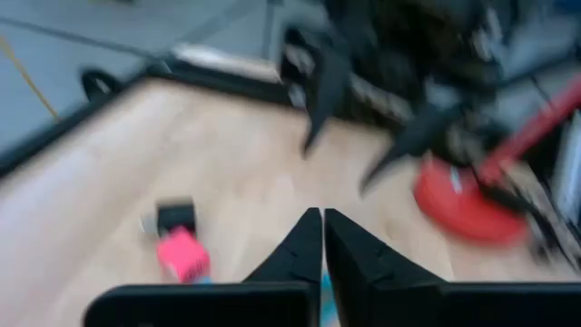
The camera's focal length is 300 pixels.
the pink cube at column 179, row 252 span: 0.049 m
